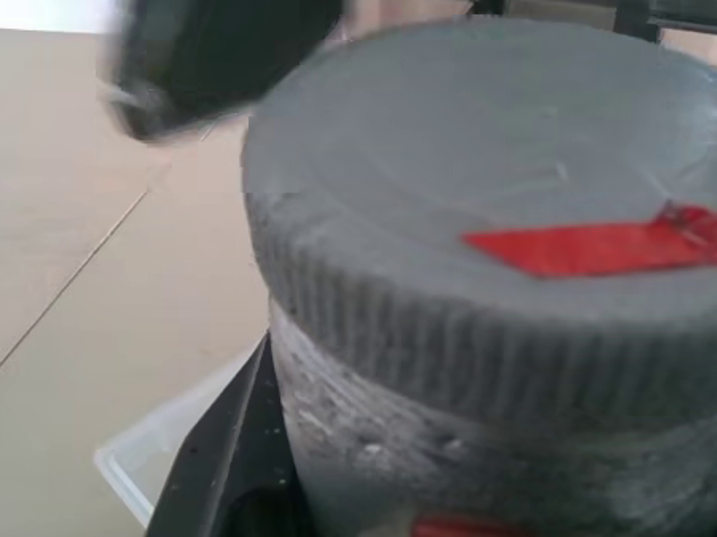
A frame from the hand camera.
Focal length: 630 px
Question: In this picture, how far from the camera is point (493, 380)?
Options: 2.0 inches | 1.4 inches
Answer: 2.0 inches

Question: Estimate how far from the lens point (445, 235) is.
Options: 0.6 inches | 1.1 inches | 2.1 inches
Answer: 2.1 inches

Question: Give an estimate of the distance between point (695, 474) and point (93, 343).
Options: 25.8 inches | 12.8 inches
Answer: 12.8 inches

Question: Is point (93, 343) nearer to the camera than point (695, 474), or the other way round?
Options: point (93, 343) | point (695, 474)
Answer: point (695, 474)

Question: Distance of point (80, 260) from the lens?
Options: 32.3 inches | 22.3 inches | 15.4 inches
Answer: 15.4 inches

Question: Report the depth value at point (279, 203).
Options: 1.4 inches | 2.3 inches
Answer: 2.3 inches

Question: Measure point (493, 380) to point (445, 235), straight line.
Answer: 0.5 inches

